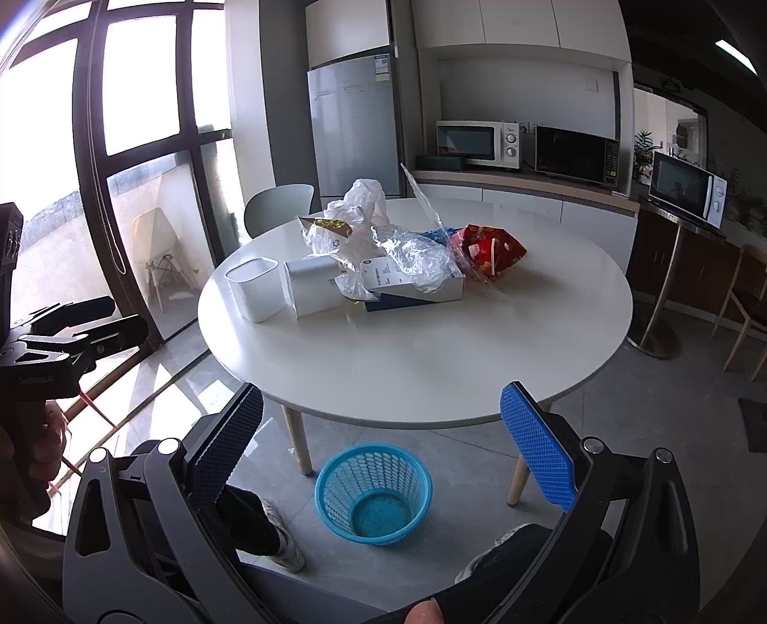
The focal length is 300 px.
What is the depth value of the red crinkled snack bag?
347 mm.
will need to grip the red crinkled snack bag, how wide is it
78 mm.
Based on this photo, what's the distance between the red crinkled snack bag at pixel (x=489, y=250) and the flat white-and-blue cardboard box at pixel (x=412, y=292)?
116 mm.
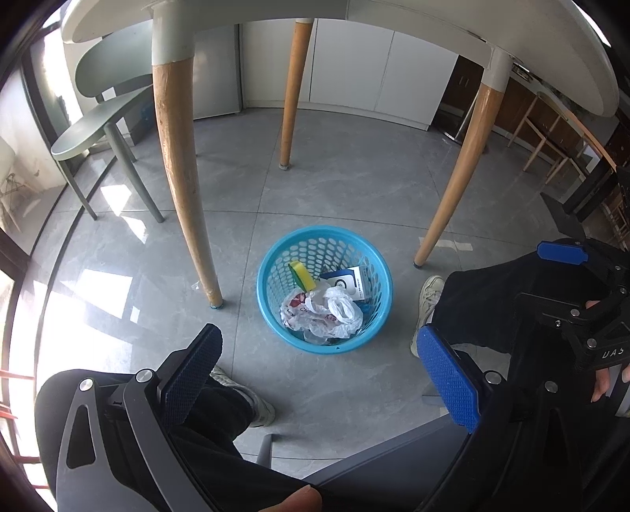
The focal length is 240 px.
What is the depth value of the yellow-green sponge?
474 mm.
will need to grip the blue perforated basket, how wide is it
261 mm.
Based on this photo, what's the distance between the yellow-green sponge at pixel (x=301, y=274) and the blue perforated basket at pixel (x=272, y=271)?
62 mm.
